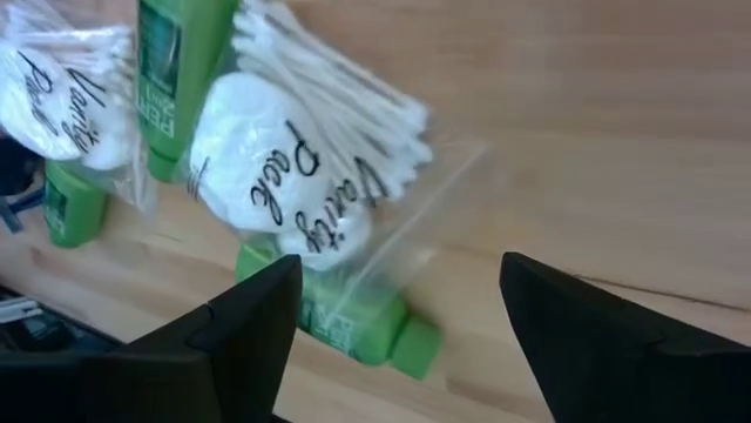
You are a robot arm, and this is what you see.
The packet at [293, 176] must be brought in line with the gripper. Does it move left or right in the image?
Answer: right
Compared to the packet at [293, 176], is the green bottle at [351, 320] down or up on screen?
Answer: down
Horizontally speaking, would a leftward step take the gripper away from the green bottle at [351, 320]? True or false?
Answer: False.
